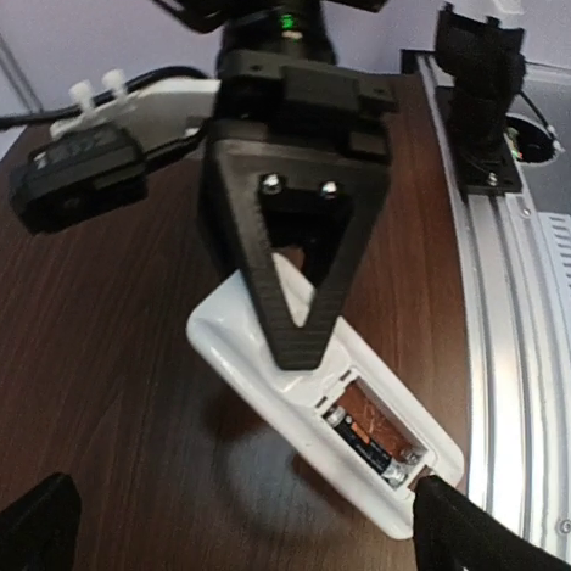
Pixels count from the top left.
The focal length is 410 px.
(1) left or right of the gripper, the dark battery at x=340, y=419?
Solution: Easy: right.
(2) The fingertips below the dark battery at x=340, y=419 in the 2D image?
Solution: Yes.
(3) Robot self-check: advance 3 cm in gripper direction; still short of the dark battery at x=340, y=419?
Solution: Yes.
